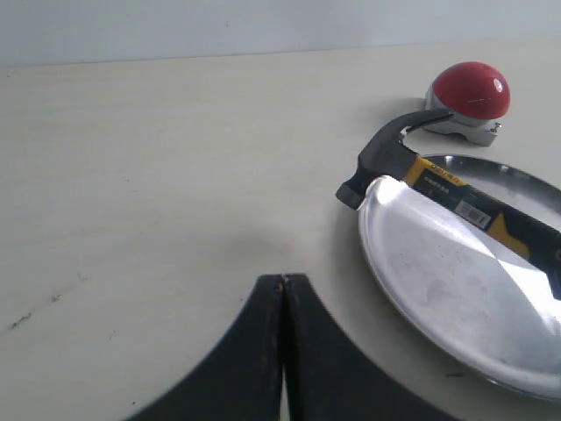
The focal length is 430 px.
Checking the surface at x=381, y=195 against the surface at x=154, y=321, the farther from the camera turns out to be the surface at x=381, y=195.
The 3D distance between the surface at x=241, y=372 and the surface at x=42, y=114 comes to 48.0 centimeters.
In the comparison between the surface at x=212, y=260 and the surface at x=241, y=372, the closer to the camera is the surface at x=241, y=372.
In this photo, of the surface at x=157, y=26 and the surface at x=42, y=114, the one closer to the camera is the surface at x=42, y=114.
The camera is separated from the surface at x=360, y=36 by 67.5 centimeters.
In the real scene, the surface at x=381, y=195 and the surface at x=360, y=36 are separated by 34.8 centimeters, point to point.
